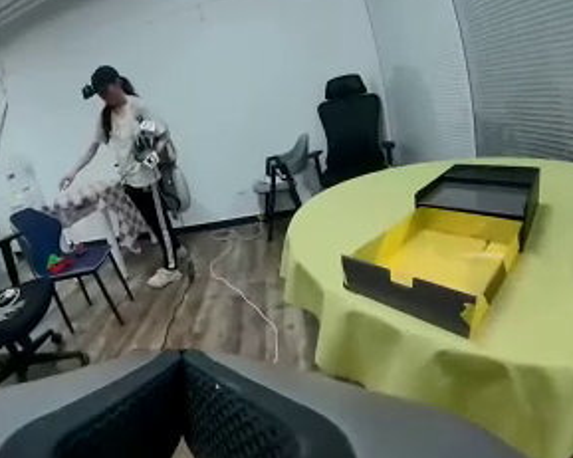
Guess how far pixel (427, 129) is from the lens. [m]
1.91

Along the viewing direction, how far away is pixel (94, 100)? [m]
2.41

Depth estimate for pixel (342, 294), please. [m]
0.47

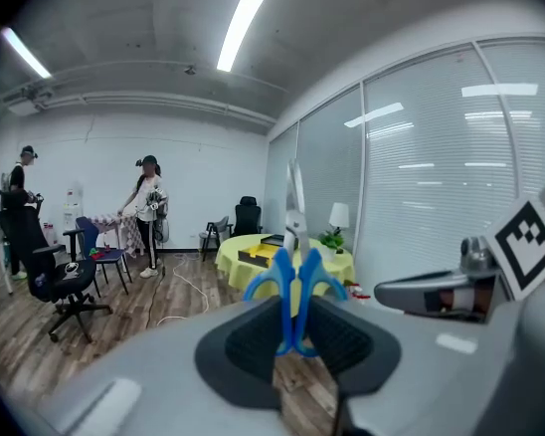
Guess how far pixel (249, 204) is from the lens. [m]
3.06

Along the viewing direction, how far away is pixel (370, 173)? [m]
1.03

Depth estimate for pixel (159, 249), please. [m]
2.58

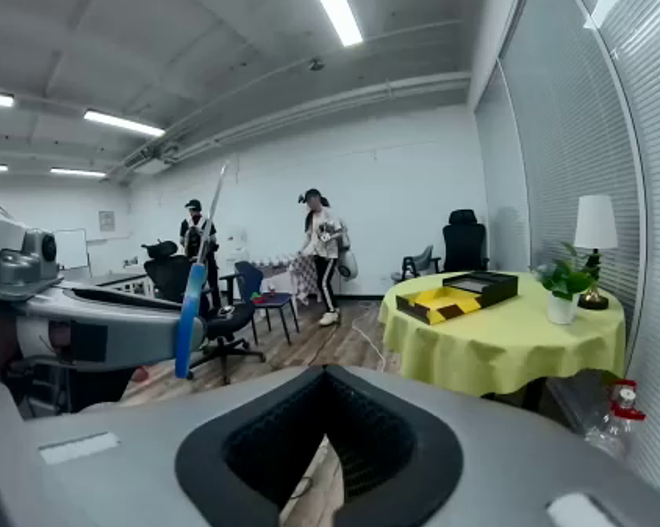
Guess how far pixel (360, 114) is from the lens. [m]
3.05

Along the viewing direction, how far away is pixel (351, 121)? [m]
3.12

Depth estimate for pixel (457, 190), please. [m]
2.71

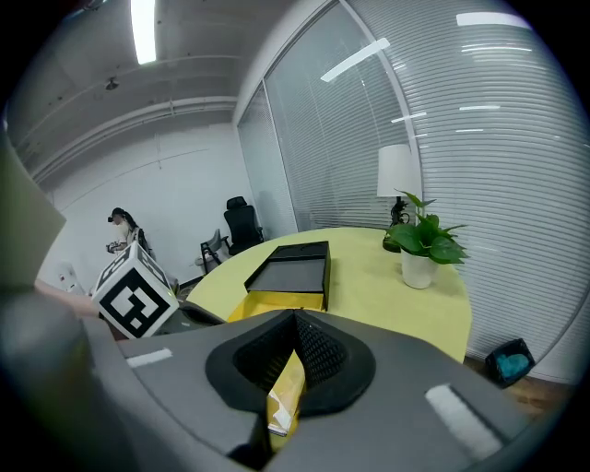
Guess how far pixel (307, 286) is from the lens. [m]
0.31

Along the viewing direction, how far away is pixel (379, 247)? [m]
0.53

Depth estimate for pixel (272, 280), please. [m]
0.36

